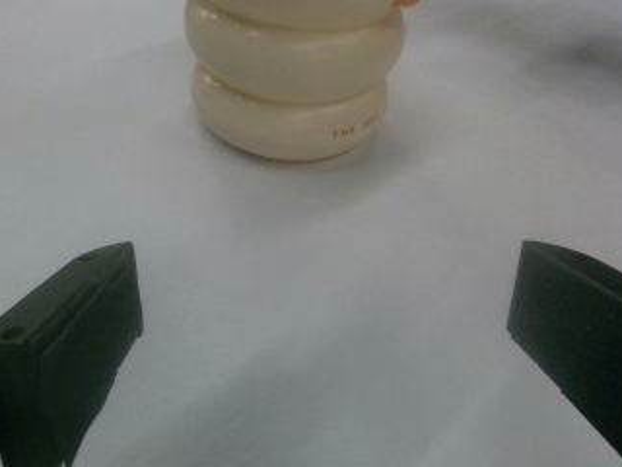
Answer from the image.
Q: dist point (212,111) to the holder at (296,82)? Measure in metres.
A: 0.048
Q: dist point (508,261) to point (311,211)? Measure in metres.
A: 0.087
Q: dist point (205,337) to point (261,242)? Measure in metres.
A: 0.048
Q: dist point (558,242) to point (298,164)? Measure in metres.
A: 0.125
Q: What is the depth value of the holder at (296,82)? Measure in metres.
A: 0.173
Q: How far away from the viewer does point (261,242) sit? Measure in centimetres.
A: 17.5
